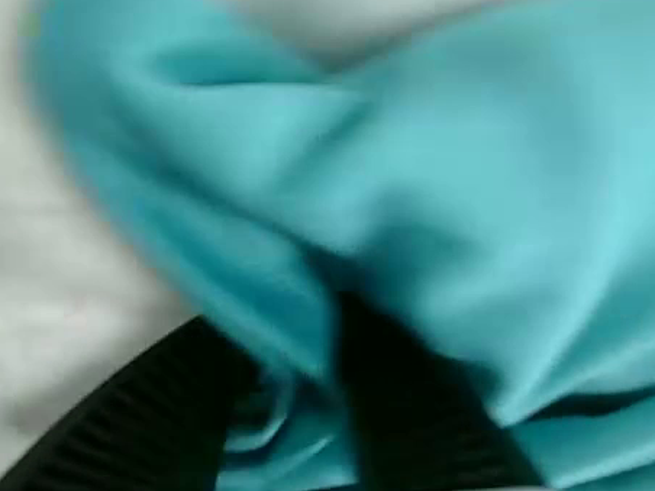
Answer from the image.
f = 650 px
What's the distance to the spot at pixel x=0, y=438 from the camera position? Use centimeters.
About 13.2 cm.

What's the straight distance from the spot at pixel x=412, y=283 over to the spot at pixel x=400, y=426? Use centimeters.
About 2.6 cm apart.

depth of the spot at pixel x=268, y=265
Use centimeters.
It's 10.7 cm away.

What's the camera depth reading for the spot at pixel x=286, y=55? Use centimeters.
Maybe 8.6 cm.

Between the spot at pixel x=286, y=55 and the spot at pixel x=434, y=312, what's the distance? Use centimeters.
Estimated: 5.2 cm.

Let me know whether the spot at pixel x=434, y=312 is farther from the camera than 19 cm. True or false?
False

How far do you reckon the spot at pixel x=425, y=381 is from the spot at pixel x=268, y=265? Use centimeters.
Best guess: 3.1 cm.

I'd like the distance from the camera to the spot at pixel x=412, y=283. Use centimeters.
11.1 cm from the camera.

